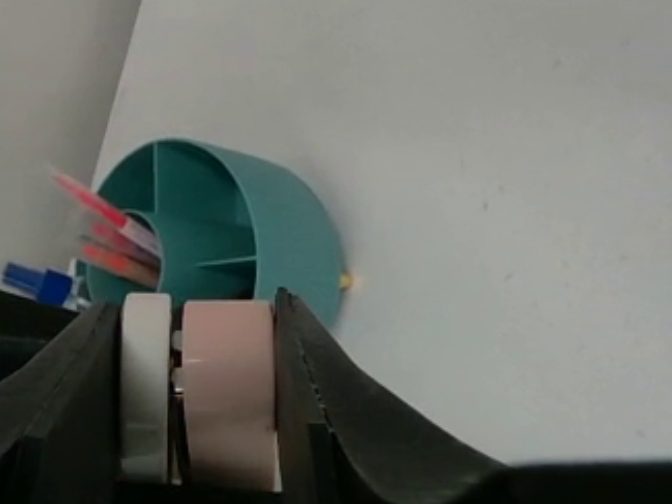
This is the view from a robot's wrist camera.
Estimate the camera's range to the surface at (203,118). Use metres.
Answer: 0.56 m
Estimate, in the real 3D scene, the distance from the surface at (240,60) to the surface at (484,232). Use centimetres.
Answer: 21 cm
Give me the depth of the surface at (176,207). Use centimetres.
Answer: 46 cm
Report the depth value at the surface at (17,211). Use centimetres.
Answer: 63 cm
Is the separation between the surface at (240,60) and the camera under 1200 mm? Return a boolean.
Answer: True
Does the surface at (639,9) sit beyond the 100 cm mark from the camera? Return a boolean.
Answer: False
